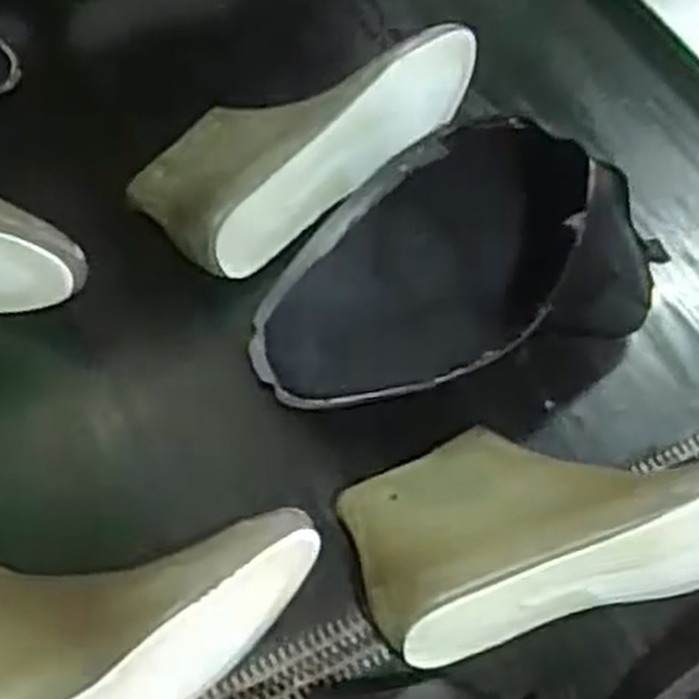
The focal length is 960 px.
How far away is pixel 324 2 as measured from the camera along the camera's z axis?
97.6cm

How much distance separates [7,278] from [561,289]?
36.9 centimetres

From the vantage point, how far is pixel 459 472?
1.941 ft

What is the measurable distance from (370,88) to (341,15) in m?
0.323

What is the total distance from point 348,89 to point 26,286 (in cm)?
26.8

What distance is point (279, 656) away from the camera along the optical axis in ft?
1.869

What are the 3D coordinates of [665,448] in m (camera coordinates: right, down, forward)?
(0.211, 0.066, 0.655)

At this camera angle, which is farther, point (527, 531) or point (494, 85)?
point (494, 85)

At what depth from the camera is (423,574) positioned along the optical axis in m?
0.534

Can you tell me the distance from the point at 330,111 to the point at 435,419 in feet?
0.771

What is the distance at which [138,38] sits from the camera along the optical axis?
96.6 cm

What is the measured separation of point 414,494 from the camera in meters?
0.588

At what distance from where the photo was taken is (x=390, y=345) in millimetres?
689

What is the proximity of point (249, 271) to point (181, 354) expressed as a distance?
0.083 metres

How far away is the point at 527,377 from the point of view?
27.17 inches

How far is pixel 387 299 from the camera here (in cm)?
69.9

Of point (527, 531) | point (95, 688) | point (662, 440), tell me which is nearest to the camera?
point (95, 688)

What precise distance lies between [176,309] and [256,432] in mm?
110

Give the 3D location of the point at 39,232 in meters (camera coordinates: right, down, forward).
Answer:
(-0.210, -0.079, 0.648)

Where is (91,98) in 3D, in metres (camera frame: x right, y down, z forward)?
(-0.275, -0.266, 1.024)

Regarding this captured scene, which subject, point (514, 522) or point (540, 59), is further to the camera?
point (540, 59)

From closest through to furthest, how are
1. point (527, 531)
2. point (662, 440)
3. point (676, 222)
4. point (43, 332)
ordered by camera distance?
1. point (527, 531)
2. point (662, 440)
3. point (43, 332)
4. point (676, 222)
